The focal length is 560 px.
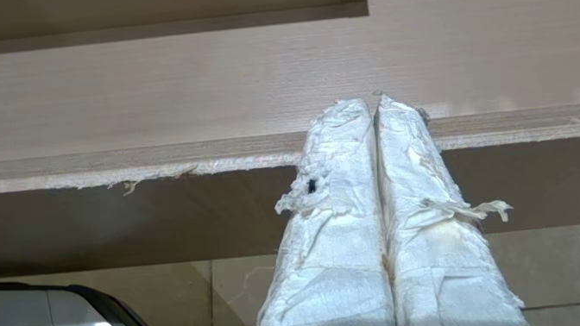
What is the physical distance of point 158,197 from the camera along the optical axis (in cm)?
23.5

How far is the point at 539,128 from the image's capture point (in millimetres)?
208

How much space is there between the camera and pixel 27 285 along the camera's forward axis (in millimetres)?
449

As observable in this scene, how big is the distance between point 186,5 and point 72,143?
14.7cm

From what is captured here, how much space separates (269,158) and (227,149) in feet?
0.057

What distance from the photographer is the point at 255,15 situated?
480 millimetres

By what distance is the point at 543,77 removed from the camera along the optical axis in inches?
17.09

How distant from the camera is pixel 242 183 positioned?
8.85 inches

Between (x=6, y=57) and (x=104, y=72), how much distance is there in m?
0.091

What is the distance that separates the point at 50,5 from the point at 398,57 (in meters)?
0.286

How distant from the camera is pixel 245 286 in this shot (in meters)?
0.667

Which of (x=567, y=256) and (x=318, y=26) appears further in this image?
(x=567, y=256)

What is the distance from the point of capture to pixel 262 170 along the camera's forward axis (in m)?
0.212

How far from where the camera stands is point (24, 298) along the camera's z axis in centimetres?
44.4

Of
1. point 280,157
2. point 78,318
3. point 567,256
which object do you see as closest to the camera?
point 280,157

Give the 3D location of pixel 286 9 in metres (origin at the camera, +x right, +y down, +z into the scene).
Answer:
(-0.003, -0.133, 0.479)

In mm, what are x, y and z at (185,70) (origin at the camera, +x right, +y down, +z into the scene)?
(-88, -78, 473)

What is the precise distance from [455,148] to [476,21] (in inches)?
11.18

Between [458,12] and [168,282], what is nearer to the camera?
[458,12]

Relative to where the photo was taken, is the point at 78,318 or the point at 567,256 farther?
the point at 567,256

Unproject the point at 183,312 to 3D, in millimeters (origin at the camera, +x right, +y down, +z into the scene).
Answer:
(-125, 177, 668)

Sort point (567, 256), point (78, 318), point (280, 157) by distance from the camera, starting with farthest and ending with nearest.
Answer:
1. point (567, 256)
2. point (78, 318)
3. point (280, 157)

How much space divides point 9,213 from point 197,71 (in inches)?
9.69
